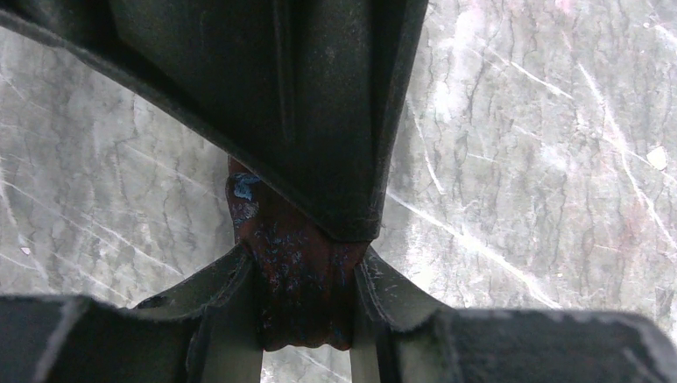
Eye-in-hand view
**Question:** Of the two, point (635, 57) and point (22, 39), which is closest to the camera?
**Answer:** Point (22, 39).

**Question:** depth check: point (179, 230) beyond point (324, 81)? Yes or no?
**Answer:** yes

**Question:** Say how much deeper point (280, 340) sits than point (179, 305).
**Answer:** by 0.046 m

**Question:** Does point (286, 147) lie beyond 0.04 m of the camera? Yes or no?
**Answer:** yes

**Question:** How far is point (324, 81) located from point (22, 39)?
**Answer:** roughly 0.139 m

